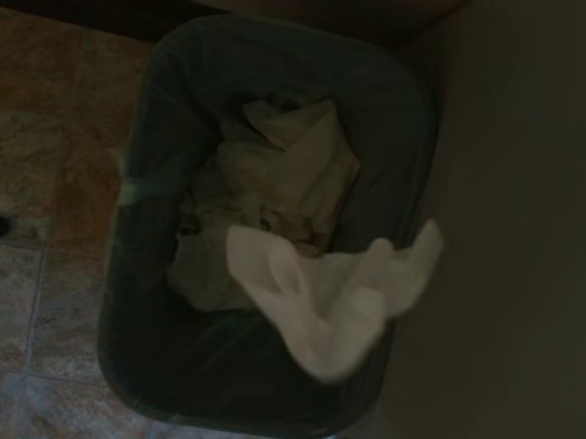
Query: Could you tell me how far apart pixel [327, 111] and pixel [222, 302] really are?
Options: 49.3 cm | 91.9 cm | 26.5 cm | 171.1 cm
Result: 26.5 cm
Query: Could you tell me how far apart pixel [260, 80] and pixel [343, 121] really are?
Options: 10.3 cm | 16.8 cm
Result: 16.8 cm
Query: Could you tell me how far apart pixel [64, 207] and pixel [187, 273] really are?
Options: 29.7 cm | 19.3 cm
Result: 29.7 cm
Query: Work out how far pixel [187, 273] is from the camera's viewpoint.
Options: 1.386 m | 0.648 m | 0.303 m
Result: 0.648 m
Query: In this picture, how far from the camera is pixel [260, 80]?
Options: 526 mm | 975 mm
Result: 526 mm
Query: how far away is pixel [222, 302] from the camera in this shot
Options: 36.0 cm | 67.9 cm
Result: 67.9 cm
